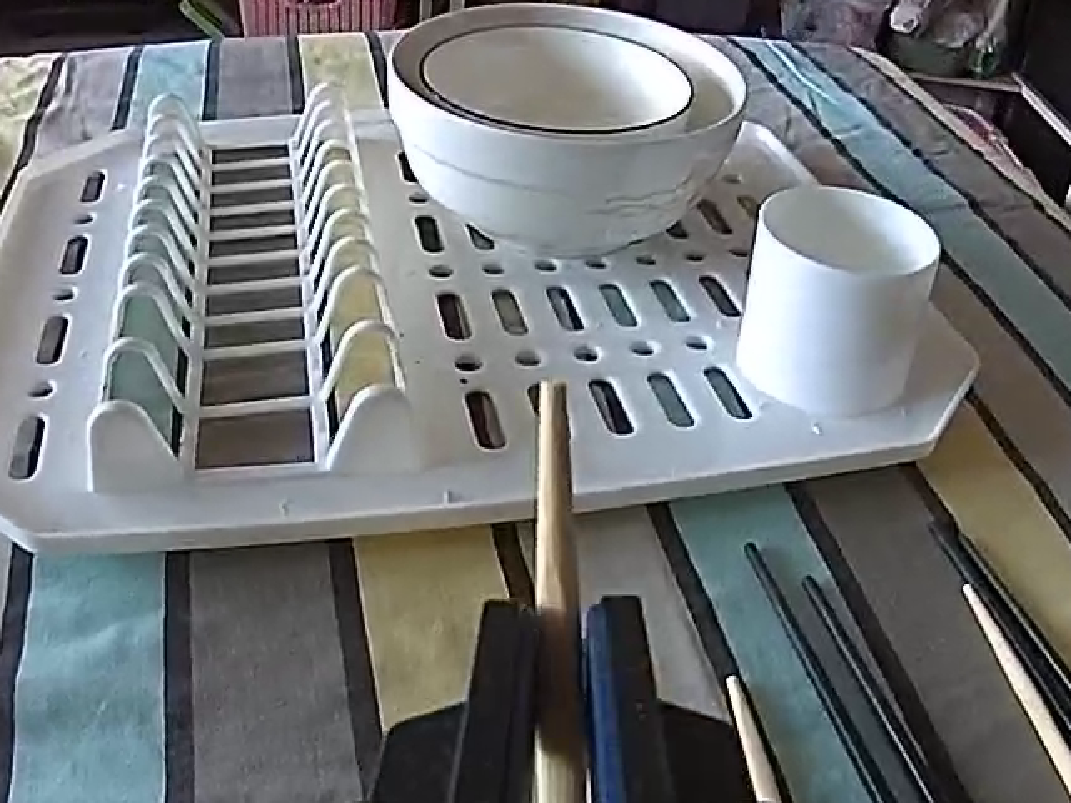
Hey, how wide's the white cup at pixel x=841, y=274? Answer in mm. Reply in plain English. Answer: The span of the white cup at pixel x=841, y=274 from edge to edge is 63 mm.
Find the distance between the white dish rack and the camera. Answer in mm. Reply in plain English. Answer: The white dish rack is at a depth of 373 mm.
Which one is closer up, the wooden chopstick at pixel x=554, y=545 or the white cup at pixel x=841, y=274? Reply in plain English. Answer: Measured from the camera, the closer of the wooden chopstick at pixel x=554, y=545 and the white cup at pixel x=841, y=274 is the wooden chopstick.
